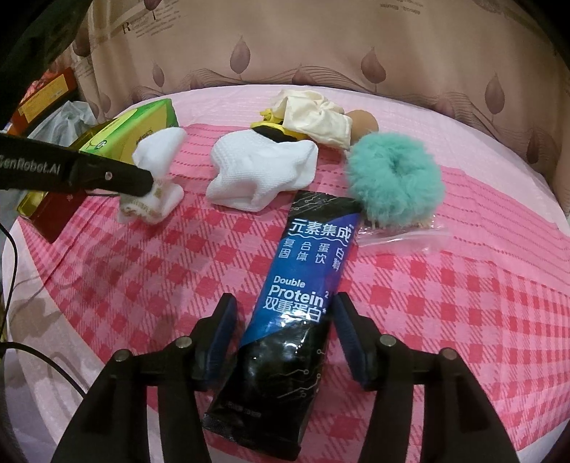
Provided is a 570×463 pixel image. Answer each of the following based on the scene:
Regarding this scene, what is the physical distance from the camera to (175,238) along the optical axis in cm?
15.6

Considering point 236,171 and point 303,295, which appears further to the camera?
point 236,171

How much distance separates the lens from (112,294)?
0.419 ft

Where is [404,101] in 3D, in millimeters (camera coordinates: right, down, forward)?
(221, -245, 319)

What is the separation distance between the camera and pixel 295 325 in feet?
0.339

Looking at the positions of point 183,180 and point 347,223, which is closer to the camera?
point 347,223

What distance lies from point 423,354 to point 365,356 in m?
0.026

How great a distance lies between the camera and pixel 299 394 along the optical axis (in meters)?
0.084

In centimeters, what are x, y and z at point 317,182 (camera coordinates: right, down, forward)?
(2.7, -4.1, 18.2)

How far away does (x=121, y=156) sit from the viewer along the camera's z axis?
0.188 metres

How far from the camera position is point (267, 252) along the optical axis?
0.142 metres

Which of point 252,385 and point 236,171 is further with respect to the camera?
point 236,171

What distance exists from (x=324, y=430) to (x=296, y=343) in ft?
0.168

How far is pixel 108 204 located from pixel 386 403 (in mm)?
286

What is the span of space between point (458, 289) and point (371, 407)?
0.091 meters

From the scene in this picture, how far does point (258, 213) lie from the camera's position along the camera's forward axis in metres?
0.164

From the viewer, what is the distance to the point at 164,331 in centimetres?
11.2

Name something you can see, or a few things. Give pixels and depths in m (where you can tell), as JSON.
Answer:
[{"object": "fluffy teal scrunchie", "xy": [393, 178], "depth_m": 0.129}, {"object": "blue-and-black protein drink pouch", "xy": [302, 279], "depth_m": 0.119}, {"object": "clear plastic bag", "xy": [403, 235]}]
